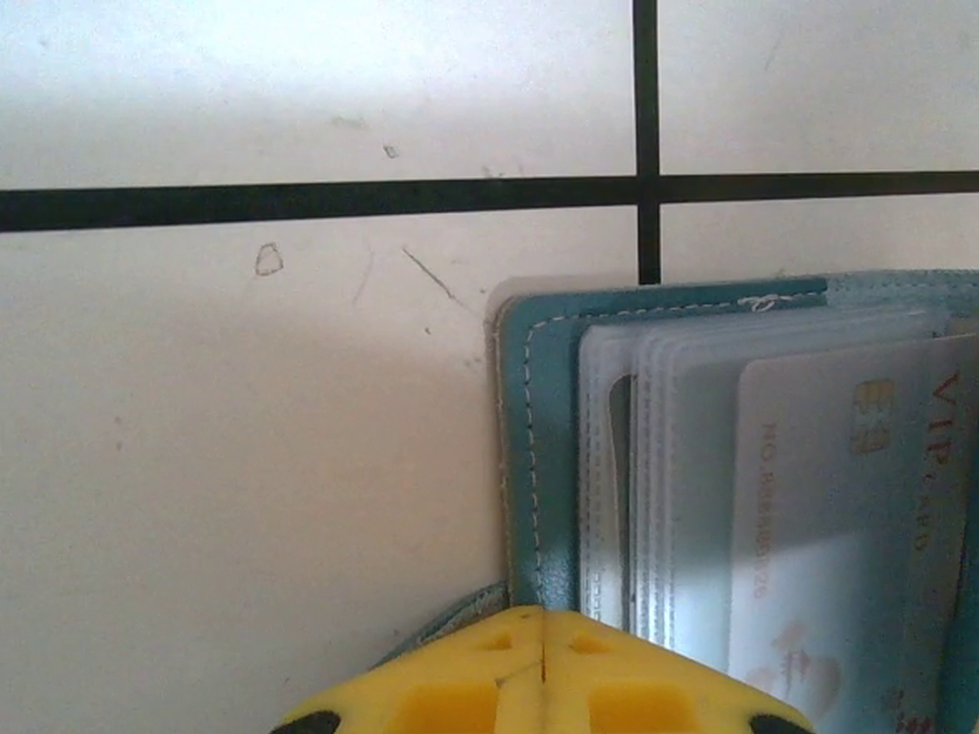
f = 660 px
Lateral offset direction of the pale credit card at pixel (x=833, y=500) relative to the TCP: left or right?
Right
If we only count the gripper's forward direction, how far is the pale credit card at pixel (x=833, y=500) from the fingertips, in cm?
1.6 cm
